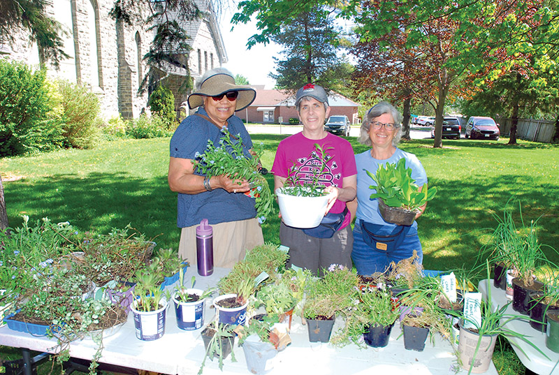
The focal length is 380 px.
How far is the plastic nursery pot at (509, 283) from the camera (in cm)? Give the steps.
Edge pixels: (510, 269), (510, 300)
Real size ~ 16.6 cm
Size in the image = 300 - 269 = 31 px
Distance = focal length * real size / size in the image = 380 * 16.6 / 31 = 203.5 cm
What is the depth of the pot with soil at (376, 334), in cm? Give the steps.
Edge pixels: (363, 335), (390, 335)
Real size ~ 10.9 cm
Size in the image = 390 - 363 = 27 px
Distance = focal length * real size / size in the image = 380 * 10.9 / 27 = 153.4 cm
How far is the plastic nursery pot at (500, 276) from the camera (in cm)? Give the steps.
Edge pixels: (500, 264), (499, 288)
Real size ~ 13.1 cm
Size in the image = sqrt((500 - 499)**2 + (288 - 264)**2) = 24 px
Distance = focal length * real size / size in the image = 380 * 13.1 / 24 = 207.4 cm
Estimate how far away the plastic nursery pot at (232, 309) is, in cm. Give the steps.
Edge pixels: (212, 304), (248, 304)
Real size ~ 14.6 cm
Size in the image = 248 - 212 = 36 px
Distance = focal length * real size / size in the image = 380 * 14.6 / 36 = 154.1 cm
